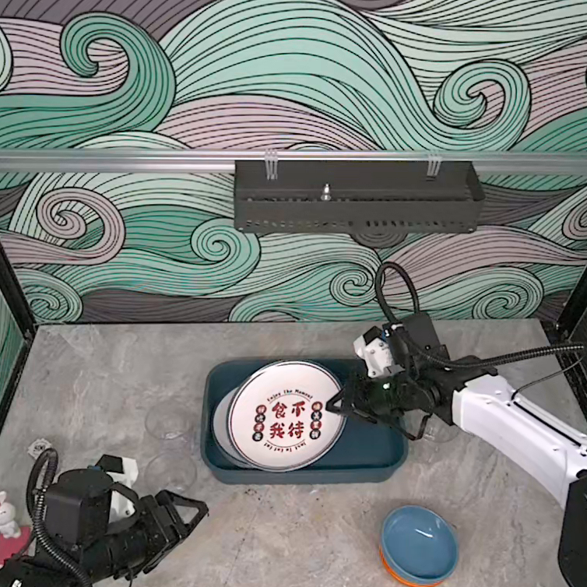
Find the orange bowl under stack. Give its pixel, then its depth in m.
(420, 586), 0.835 m
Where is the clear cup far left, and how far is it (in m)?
(166, 423), 1.060 m
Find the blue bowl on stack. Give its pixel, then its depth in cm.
(418, 543), 86.0 cm
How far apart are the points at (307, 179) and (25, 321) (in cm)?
70.0
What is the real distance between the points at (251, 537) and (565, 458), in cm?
53.8
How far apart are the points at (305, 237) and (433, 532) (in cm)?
60.0
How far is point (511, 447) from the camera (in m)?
0.592
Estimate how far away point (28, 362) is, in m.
1.190
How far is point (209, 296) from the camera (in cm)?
124.1
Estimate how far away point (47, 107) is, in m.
0.926
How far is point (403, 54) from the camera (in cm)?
86.9
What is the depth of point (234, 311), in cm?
127.0
